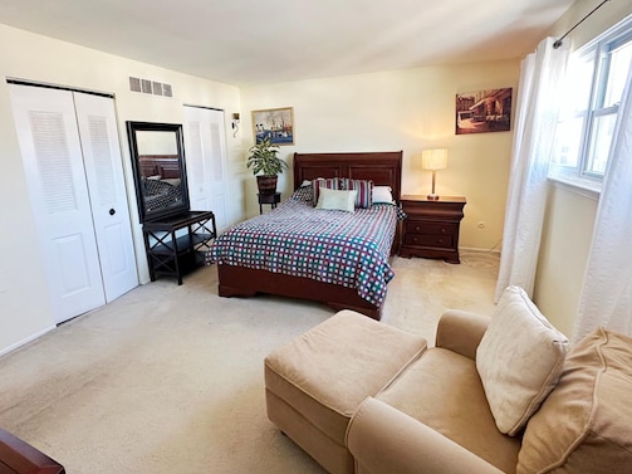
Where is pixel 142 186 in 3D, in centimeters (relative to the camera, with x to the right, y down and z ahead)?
(-189, -55, 337)

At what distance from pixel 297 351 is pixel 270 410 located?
1.08ft

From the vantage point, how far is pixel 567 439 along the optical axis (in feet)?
2.66

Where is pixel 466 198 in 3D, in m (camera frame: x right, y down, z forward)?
(1.93, -0.52, 4.26)

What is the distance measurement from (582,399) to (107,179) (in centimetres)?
360

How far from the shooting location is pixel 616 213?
4.70 feet

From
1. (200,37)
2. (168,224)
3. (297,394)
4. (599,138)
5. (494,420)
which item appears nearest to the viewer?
(494,420)

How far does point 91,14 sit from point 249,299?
8.40ft

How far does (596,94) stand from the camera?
2141 millimetres

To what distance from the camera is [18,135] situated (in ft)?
7.57

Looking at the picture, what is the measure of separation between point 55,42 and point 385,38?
9.31ft

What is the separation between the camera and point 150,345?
2437 mm

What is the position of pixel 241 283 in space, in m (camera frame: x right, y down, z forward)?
(-0.72, 0.43, 3.11)

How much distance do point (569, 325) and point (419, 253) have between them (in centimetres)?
196

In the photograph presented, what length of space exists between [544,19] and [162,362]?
13.0 ft

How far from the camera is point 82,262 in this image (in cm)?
287

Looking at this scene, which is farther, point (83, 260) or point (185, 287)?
point (185, 287)

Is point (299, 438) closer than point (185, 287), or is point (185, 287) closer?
point (299, 438)

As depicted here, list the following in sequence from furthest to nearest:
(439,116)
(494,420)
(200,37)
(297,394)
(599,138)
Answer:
(439,116), (200,37), (599,138), (297,394), (494,420)

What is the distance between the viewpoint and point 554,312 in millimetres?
2475

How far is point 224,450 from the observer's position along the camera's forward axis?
162 cm

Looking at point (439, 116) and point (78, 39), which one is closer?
point (78, 39)

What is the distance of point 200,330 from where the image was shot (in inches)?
103
